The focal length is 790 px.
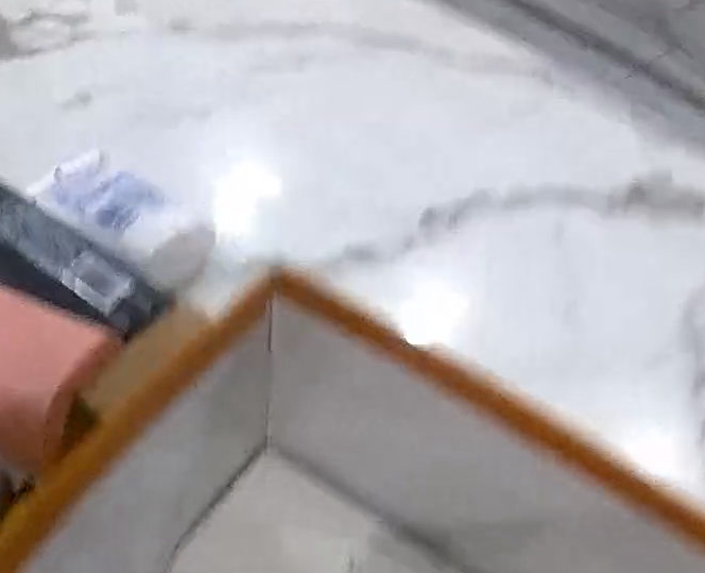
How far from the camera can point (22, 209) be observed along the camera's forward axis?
337 millimetres

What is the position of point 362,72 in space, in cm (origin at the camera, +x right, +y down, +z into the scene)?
(0.4, -15.0, 54.2)

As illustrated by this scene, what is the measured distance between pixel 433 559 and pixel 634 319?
0.189 m

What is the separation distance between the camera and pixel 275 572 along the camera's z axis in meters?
0.280

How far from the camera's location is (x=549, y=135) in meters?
0.516

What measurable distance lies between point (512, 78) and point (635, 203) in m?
0.145

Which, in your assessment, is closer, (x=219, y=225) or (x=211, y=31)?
(x=219, y=225)

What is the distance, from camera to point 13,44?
0.546m

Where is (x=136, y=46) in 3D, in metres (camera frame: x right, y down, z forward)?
(-0.156, -0.179, 0.548)

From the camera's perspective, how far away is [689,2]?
156.9 cm

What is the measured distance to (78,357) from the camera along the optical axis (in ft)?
0.830

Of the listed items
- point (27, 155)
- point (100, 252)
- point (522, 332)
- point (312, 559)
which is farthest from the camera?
point (27, 155)

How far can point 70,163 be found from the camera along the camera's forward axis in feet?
1.464

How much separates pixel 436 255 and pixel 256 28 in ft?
0.872

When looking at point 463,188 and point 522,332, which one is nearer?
point 522,332

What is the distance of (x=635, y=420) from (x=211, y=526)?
0.666 feet

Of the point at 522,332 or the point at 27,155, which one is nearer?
the point at 522,332

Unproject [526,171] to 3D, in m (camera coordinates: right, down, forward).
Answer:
(0.105, -0.073, 0.483)

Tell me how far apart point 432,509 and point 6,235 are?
0.214m

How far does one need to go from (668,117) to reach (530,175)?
3.500 feet

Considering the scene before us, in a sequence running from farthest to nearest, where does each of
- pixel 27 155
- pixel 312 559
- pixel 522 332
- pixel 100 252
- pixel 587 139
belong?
pixel 587 139, pixel 27 155, pixel 522 332, pixel 100 252, pixel 312 559

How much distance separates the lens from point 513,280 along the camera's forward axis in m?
0.413

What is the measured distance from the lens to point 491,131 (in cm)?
51.0
